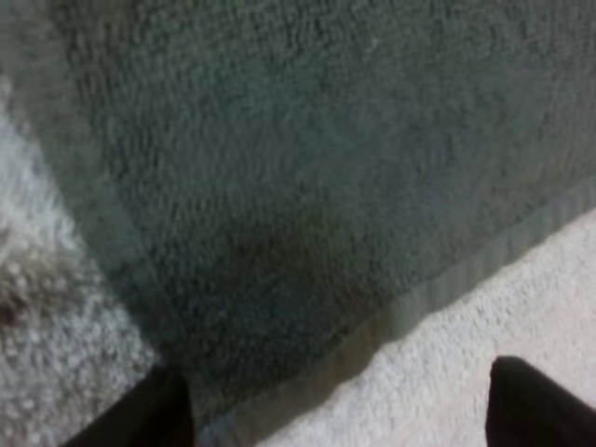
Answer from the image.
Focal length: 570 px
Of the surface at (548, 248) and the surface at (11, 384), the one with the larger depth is the surface at (548, 248).
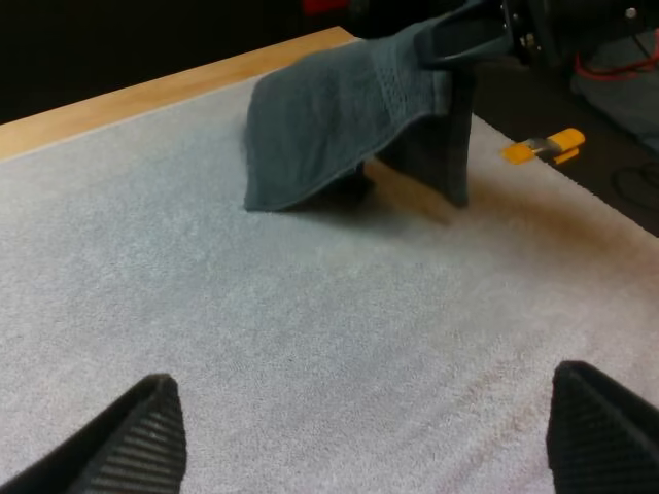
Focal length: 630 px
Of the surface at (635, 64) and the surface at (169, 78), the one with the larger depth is the surface at (635, 64).
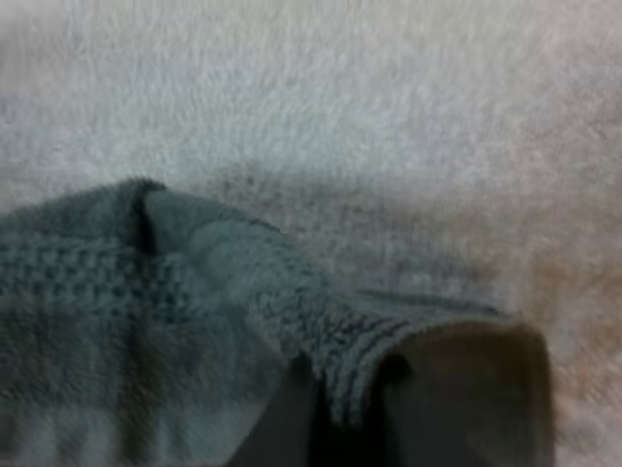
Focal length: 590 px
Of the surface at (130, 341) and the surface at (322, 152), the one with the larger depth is the surface at (322, 152).
